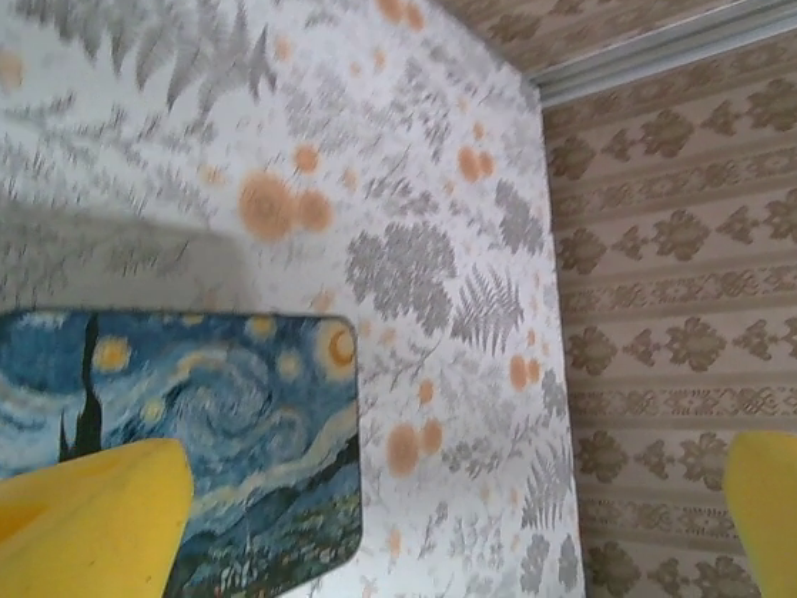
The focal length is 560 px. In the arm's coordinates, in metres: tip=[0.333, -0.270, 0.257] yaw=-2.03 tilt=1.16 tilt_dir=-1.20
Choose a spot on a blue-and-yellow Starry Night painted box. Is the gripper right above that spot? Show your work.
Blue-and-yellow Starry Night painted box: at (253, 391)
Going straight down, the gripper lands at: (31, 446)
Error right in the picture ≈ 0.084 m
Error up in the picture ≈ 0.022 m
Picture right, in the arm's axes = (cos(yaw), sin(yaw)) = (cos(-2.03), sin(-2.03)) = (-0.443, -0.896)
Picture up, in the arm's axes = (-sin(yaw), cos(yaw)) = (0.896, -0.443)
Move = error right * picture right + error up * picture up = 0.084 * (-0.443, -0.896) + 0.022 * (0.896, -0.443) = (-0.018, -0.085) m
New position = tip + move = (0.333, -0.270) + (-0.018, -0.085) = (0.315, -0.355) m
Distance to move = sqrt((-0.018)^2 + (-0.085)^2) = 0.087 m
Lined up (within 0.02 m)? 0.087 >= 0.02, so no
